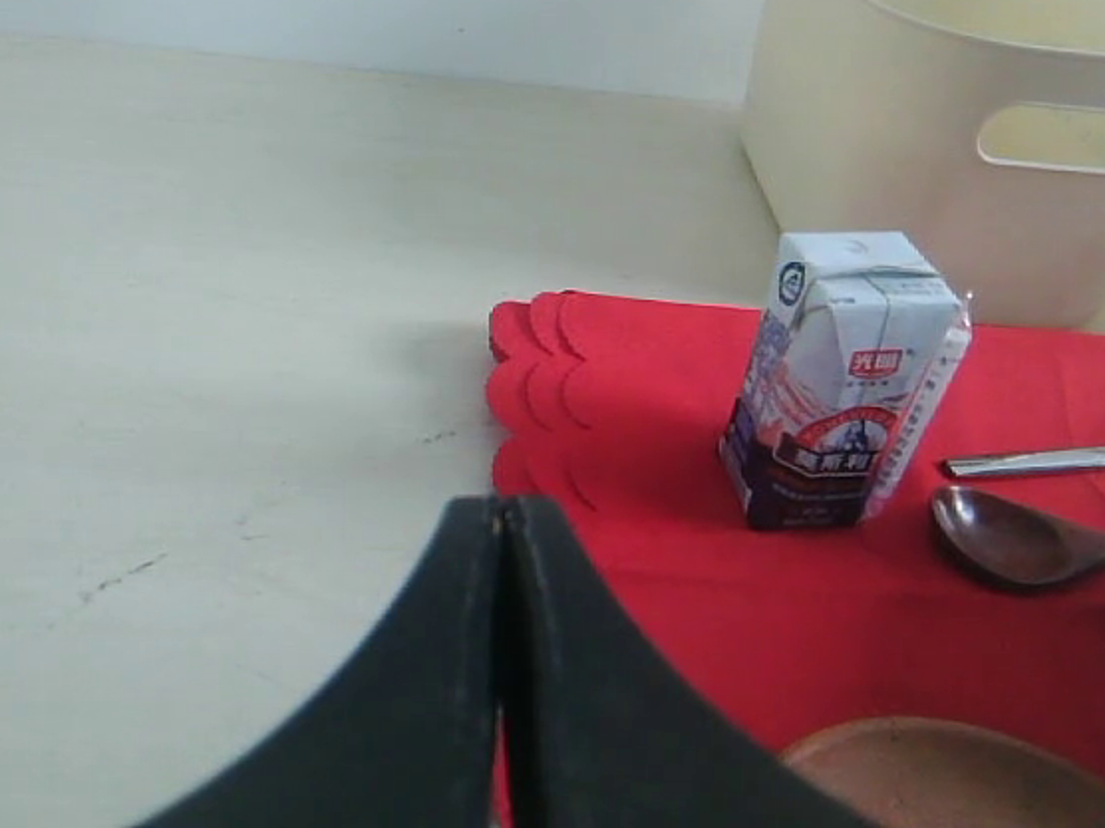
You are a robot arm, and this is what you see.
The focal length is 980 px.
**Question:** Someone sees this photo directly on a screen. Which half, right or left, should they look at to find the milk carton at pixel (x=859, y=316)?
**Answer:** right

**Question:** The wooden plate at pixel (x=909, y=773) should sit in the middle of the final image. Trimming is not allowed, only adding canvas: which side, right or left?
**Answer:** right

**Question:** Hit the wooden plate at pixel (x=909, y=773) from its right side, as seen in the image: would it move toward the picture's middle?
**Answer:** yes

